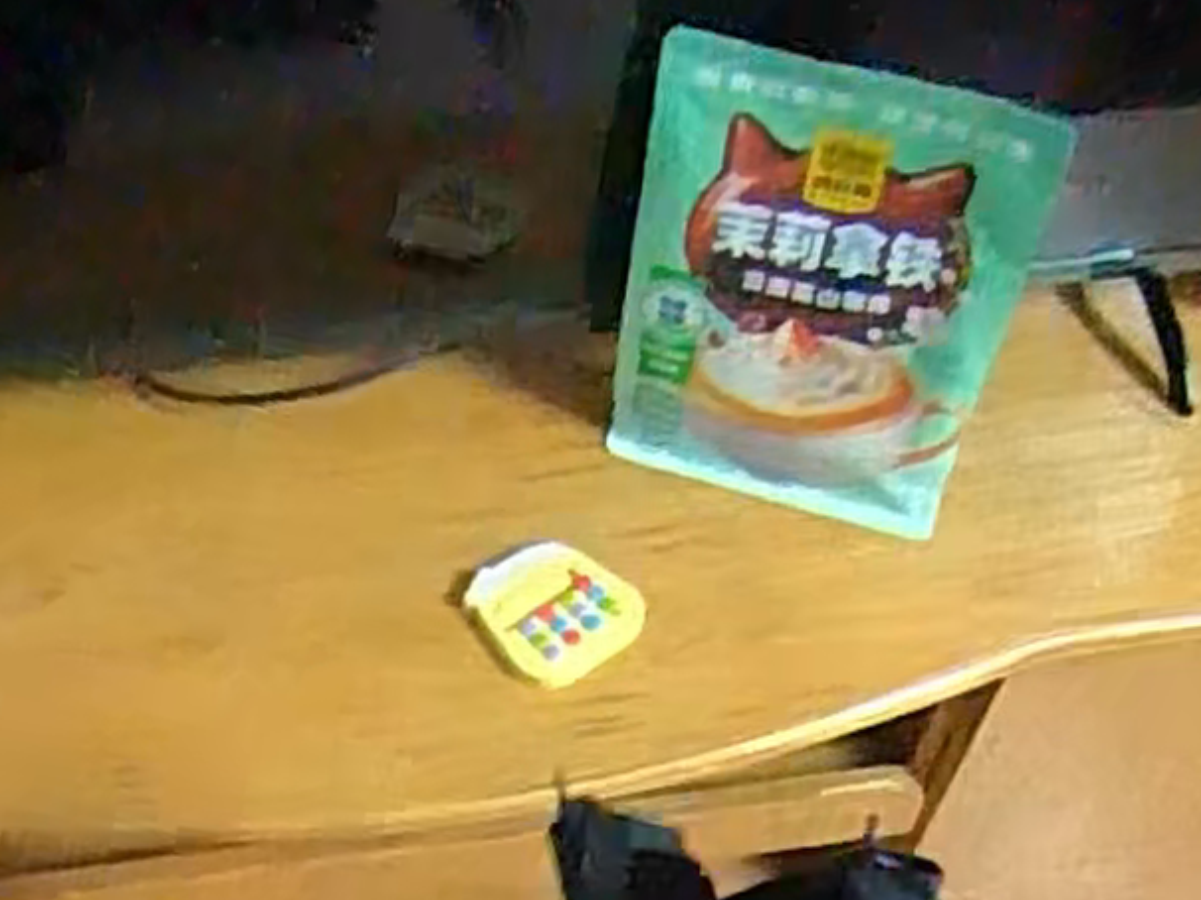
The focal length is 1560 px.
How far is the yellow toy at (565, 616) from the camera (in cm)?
82.2
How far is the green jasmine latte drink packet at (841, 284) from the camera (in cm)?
81.0
